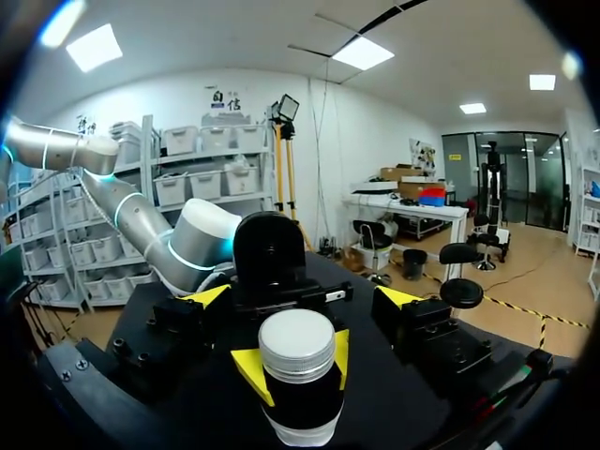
distance between the surface at (237, 74) and the surface at (268, 111) (feet) = 3.1
closer to camera (the surface at (242, 205) vs the surface at (322, 135)) = surface at (242, 205)
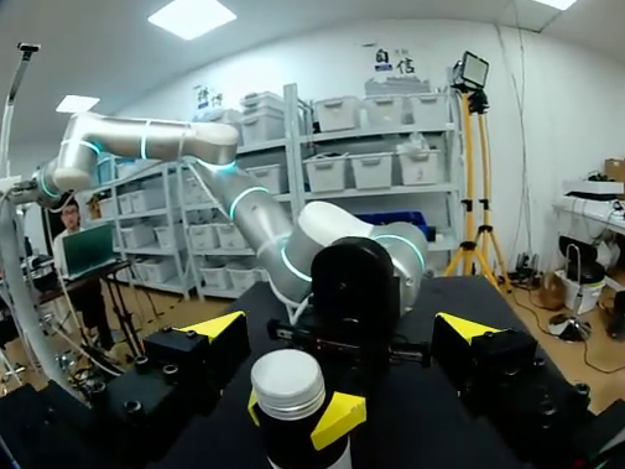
distance between the surface at (416, 194) and the surface at (478, 215) (feet) = 1.9
